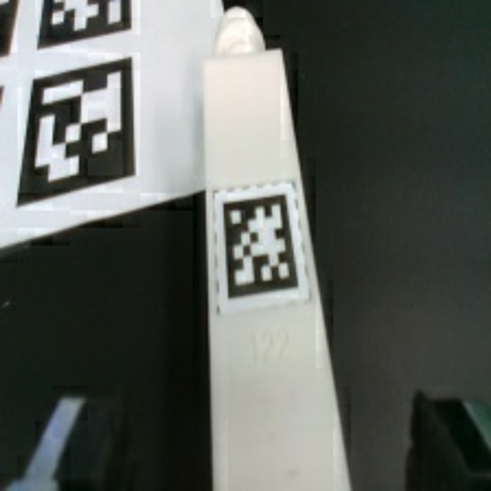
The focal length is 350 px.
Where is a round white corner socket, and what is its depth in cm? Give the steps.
Position in the image: (237, 33)
Opposite edges: (218, 31), (259, 31)
Size in the image = 259 − 218 = 41 px
Physical size ≈ 1.8 cm
Depth = focal length × physical size ÷ size in the image = 350 × 1.8 ÷ 41 = 15.4 cm
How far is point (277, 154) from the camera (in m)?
0.115
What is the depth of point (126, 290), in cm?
13.0
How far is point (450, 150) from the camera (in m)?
0.158
